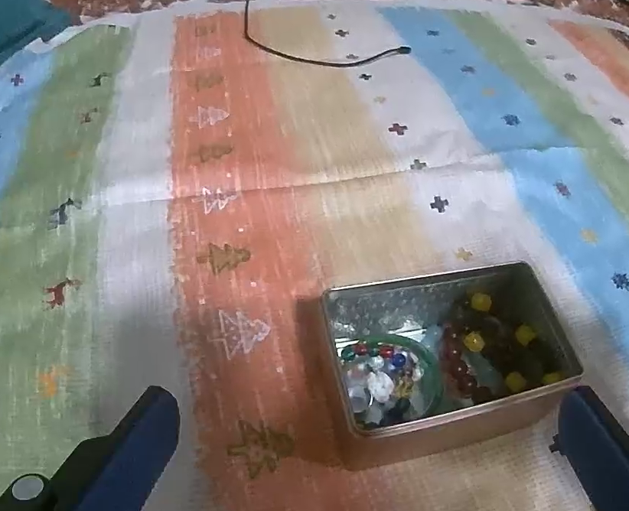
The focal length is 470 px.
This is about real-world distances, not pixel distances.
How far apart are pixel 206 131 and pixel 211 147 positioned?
2.8 cm

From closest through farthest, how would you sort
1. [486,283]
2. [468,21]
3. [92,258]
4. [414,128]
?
[486,283], [92,258], [414,128], [468,21]

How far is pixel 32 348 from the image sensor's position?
30.3 cm

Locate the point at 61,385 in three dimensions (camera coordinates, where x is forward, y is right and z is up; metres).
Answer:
(0.286, -0.179, -0.089)

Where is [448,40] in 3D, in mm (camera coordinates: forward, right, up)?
(628, 193, 323)

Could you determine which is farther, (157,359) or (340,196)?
(340,196)

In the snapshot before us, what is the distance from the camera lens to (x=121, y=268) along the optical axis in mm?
350

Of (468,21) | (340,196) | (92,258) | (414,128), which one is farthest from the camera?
(468,21)

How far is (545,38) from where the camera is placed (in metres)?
0.682

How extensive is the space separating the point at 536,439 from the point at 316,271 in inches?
7.97

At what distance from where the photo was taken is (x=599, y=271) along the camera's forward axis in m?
0.365

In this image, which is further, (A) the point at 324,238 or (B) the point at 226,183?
(B) the point at 226,183

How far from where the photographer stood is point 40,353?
0.300 metres

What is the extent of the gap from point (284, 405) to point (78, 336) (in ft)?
0.526

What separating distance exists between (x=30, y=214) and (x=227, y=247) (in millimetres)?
203

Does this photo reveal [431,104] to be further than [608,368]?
Yes

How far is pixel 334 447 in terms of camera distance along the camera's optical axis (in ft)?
0.890

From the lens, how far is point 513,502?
0.242 metres

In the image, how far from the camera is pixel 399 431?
221mm

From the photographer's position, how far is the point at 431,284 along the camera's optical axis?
11.27 inches

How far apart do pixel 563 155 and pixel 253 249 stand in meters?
0.353

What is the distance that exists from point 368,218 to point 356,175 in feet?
0.178

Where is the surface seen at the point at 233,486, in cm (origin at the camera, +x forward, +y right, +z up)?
(25.0, -5.1, -13.5)
